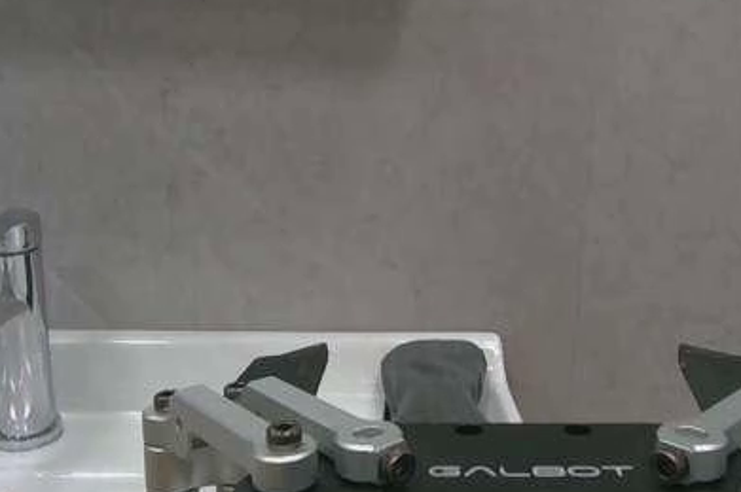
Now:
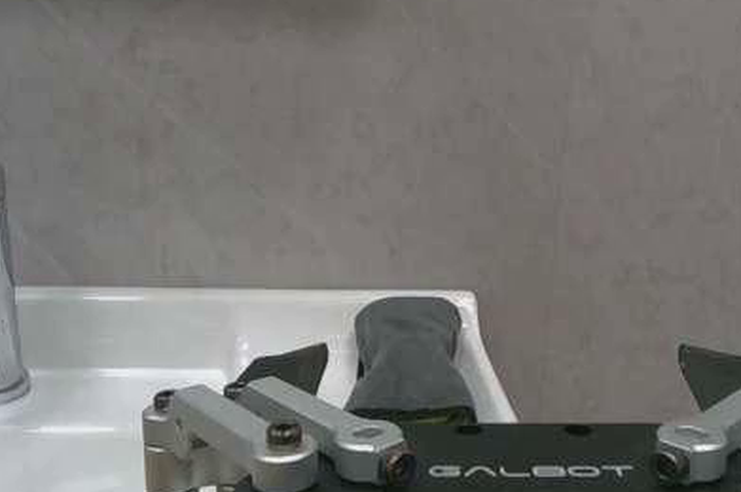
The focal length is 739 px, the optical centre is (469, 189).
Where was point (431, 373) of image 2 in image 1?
[455, 415]
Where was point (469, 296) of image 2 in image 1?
[493, 338]
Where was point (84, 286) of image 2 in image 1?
[115, 329]
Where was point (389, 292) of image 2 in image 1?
[414, 335]
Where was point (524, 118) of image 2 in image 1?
[547, 160]
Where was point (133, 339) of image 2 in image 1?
[163, 382]
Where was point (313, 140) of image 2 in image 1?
[339, 185]
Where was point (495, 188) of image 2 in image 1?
[519, 230]
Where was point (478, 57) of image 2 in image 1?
[502, 101]
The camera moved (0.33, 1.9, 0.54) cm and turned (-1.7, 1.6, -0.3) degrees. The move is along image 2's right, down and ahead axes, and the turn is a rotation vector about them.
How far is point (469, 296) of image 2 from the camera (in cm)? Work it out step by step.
Same point in image 1: (493, 338)
Lens distortion: small
Corrected for the turn = (493, 338) rotated by (1.7, -1.6, 0.3) degrees = (472, 315)
Parallax in y = 315 - 296 = 19 px
Pixels from centre = 315 - 189 = 126 px
Depth = (focal length * move down - pixels from centre * move ahead) / parallax = (739 * 1.9 - 126 * 0.54) / 19 = (1404.1 - 68.04) / 19 = 1336.06 / 19 = 70.3 cm
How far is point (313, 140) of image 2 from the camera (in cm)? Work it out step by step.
Same point in image 1: (339, 185)
Lens distortion: small
Corrected for the turn = (339, 185) rotated by (1.7, -1.6, 0.3) degrees = (318, 162)
Parallax in y = 162 - 140 = 22 px
Pixels from centre = 162 - 189 = -27 px
Depth = (focal length * move down - pixels from centre * move ahead) / parallax = (739 * 1.9 - (-27) * 0.54) / 22 = (1404.1 - (-14.58)) / 22 = 1418.68 / 22 = 64.5 cm
